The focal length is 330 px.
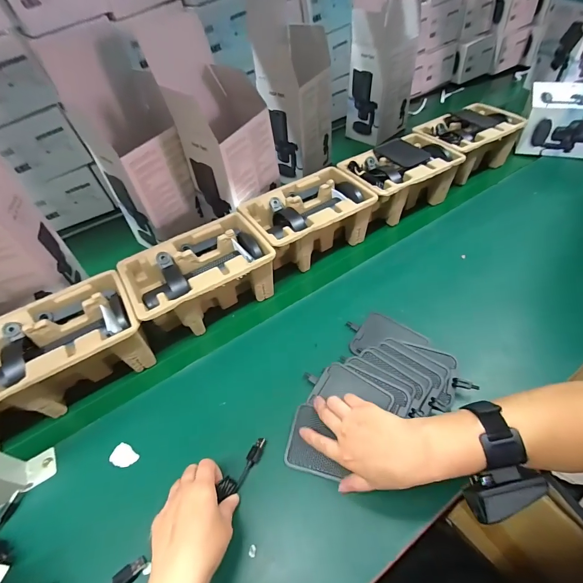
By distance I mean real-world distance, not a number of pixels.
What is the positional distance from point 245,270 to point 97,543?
384 mm

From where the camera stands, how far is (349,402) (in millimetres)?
381

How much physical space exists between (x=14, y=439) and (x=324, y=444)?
17.51 inches

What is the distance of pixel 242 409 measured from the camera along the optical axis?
0.466 m

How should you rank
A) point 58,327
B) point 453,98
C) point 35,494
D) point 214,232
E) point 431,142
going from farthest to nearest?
1. point 453,98
2. point 431,142
3. point 214,232
4. point 58,327
5. point 35,494

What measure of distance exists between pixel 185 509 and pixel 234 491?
7.8 centimetres

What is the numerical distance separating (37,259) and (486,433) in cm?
62.7

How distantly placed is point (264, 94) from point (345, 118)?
0.354m

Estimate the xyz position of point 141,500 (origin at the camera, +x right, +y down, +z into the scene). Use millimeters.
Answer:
(-186, 260, 405)

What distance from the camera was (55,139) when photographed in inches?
26.26

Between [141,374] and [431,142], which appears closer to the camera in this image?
[141,374]

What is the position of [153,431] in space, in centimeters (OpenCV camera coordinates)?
(-18.9, 19.2, 44.7)

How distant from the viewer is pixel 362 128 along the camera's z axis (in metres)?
0.942

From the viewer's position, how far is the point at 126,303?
18.80 inches

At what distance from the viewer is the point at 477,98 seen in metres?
1.267

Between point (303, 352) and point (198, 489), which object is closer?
point (198, 489)

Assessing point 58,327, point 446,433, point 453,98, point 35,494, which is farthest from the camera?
point 453,98

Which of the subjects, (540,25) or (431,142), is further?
(540,25)

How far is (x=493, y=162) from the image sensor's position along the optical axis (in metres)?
0.821

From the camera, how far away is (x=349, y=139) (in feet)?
3.276

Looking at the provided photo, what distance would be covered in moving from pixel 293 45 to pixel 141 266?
2.020ft

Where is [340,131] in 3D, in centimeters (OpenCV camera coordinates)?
(15.3, -49.8, 100.9)

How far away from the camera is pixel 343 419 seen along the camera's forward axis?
1.204 ft
